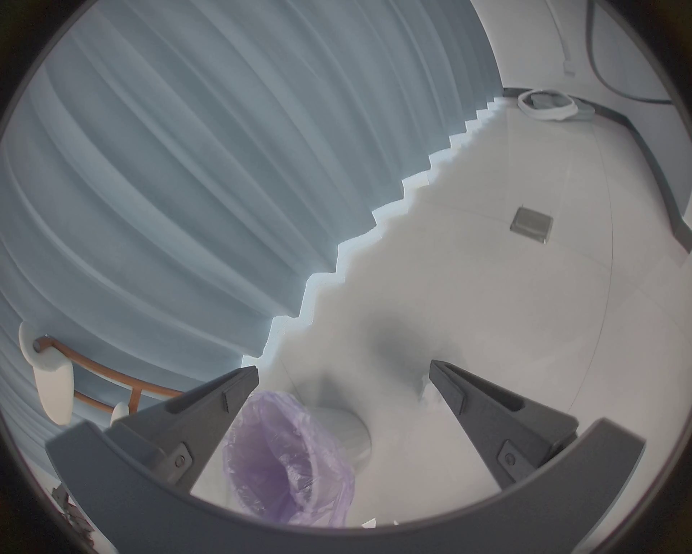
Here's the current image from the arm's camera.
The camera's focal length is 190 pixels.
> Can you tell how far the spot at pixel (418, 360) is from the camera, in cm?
Estimated at 39.1 cm.
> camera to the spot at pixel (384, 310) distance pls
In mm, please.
Maybe 508 mm.
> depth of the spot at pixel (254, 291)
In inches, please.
Maybe 20.2 in.
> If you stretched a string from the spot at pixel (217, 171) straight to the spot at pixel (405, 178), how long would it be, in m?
roughly 0.694 m
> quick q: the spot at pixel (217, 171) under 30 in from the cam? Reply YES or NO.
YES
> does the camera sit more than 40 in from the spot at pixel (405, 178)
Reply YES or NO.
NO
